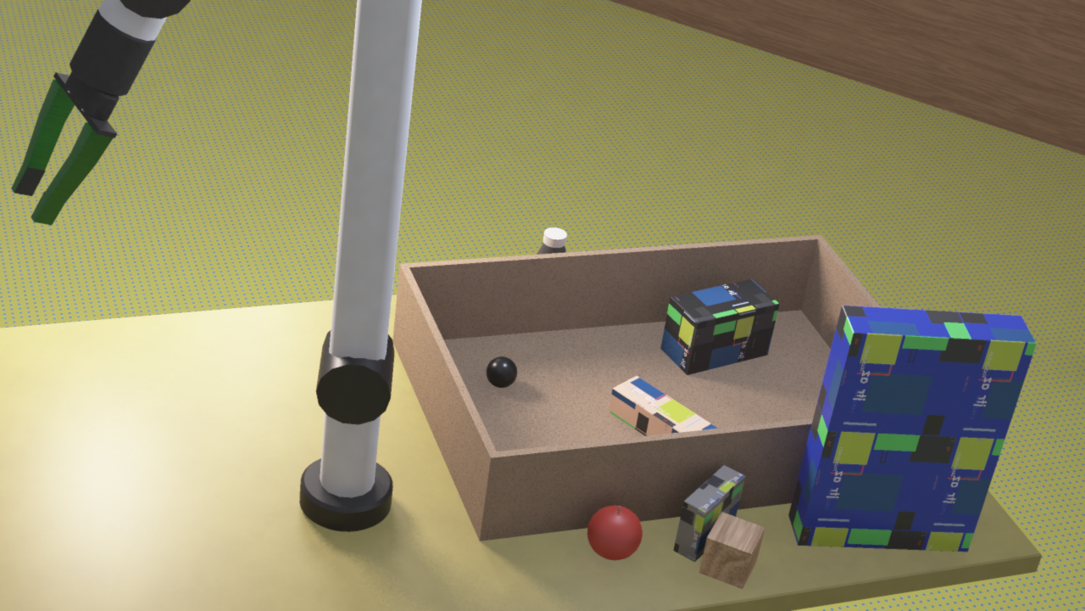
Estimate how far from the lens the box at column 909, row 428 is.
7 ft
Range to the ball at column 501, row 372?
7 ft
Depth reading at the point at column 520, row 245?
14 ft
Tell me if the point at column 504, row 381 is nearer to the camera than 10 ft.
yes
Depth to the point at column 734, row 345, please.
8 ft
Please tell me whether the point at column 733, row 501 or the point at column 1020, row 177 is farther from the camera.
the point at column 1020, row 177
